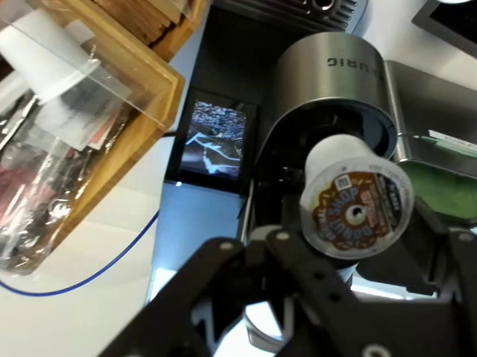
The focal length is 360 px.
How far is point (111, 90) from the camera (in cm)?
29.4
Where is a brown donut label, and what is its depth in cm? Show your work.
Pixel: (357, 209)
Edges: (312, 213), (401, 207)
Apparent span = √((401 − 312)² + (213 − 207)²) = 89 px
Physical span ≈ 3.9 cm
Depth = focal length × physical span ÷ apparent span = 360 × 3.9 ÷ 89 = 15.8 cm
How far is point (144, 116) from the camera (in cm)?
30.6
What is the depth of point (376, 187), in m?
0.16
